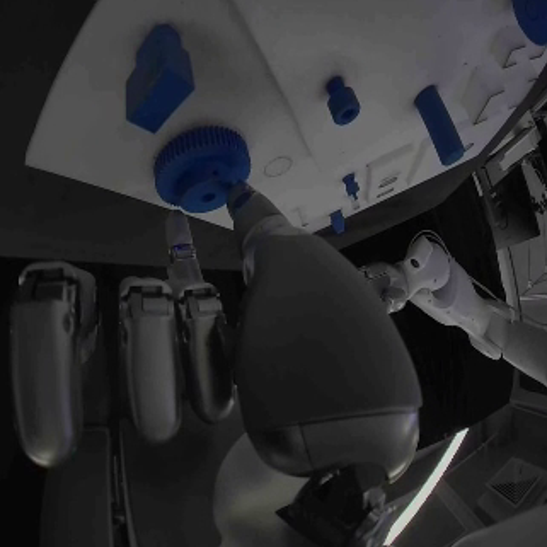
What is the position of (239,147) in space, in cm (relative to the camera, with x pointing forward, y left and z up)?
(12.1, 1.8, 5.7)

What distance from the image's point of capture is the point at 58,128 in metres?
0.065

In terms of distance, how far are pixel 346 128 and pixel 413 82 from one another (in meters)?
0.047

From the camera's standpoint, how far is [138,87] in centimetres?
5.5

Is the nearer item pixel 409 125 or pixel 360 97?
pixel 360 97

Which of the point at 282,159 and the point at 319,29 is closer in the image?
the point at 319,29

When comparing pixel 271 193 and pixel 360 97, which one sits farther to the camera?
pixel 271 193

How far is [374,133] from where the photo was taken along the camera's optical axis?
14.0cm

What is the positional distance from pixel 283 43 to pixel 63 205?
0.527 feet

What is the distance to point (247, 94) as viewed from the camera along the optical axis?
0.100m

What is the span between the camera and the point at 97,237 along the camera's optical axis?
0.169 metres

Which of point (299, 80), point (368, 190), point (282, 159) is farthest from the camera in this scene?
point (368, 190)

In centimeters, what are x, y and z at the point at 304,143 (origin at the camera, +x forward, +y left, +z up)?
(15.3, -2.4, 7.3)

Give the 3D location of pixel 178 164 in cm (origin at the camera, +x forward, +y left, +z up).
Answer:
(10.8, 5.0, 4.7)

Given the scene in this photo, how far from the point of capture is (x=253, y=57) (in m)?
0.081

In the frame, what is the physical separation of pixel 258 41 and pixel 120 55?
5.2 centimetres

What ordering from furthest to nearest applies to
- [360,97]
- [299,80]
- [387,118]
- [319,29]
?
[387,118] → [360,97] → [299,80] → [319,29]

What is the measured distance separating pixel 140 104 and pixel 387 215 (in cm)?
53.7

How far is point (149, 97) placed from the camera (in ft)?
0.175

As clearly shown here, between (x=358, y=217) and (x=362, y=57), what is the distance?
0.361 m

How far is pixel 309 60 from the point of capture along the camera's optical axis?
2.98 inches

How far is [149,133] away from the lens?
0.096 metres
